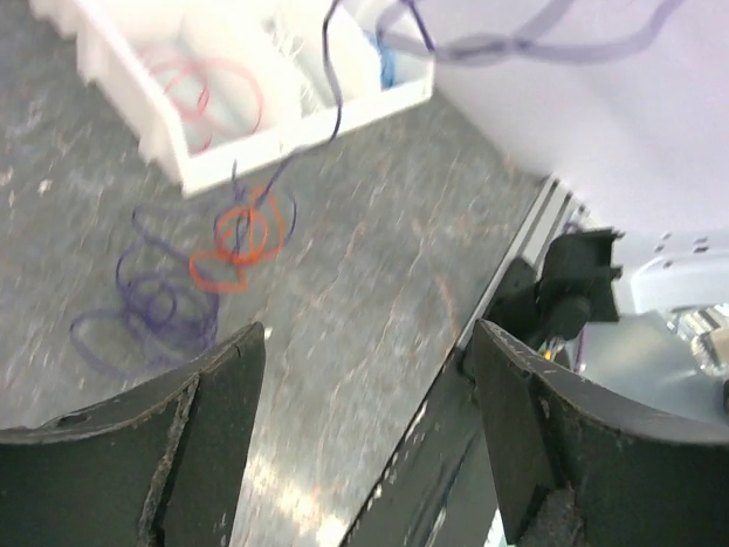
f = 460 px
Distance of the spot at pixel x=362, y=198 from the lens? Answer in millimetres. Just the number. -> 502
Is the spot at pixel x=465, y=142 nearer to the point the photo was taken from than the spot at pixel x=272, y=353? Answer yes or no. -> no
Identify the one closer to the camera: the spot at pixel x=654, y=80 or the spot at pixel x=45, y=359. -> spot at pixel x=45, y=359
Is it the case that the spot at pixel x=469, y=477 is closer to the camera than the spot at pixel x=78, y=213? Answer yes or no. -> no
